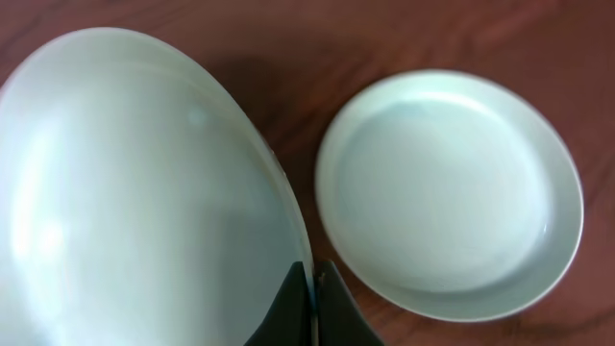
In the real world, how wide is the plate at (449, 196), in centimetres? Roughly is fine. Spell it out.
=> nineteen centimetres
